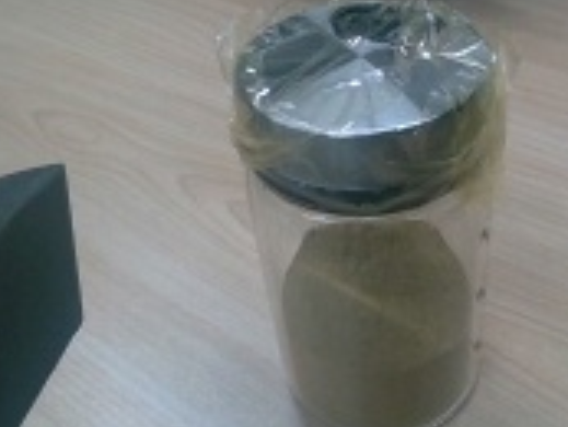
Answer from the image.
**Give the pixel coordinates of a pale spice jar.**
x=369, y=228

**Depth-wise, point x=67, y=93 or point x=549, y=254: which comes first?**
point x=549, y=254

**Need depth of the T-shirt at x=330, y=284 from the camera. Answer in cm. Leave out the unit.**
No T-shirt visible

